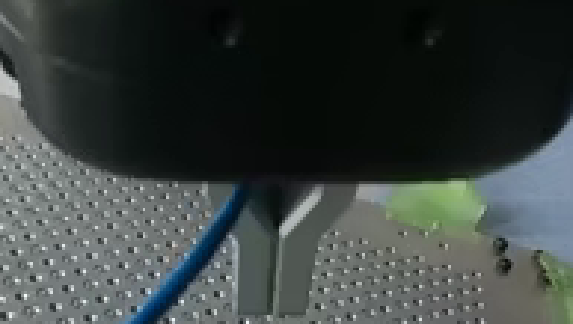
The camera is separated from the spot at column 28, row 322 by 45.9 centimeters.
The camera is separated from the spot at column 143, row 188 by 62.5 centimeters.
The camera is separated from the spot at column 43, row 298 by 48.0 centimeters.
